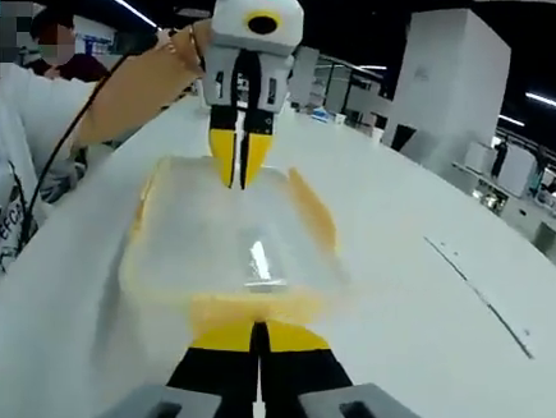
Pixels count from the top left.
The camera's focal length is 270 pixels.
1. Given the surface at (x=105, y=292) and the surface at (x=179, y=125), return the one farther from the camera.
The surface at (x=179, y=125).
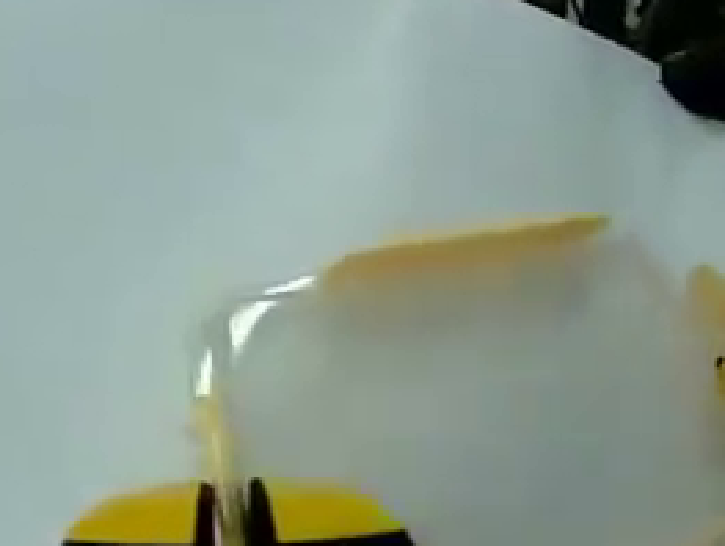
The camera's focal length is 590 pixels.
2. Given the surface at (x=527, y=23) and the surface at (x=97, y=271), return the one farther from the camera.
The surface at (x=527, y=23).
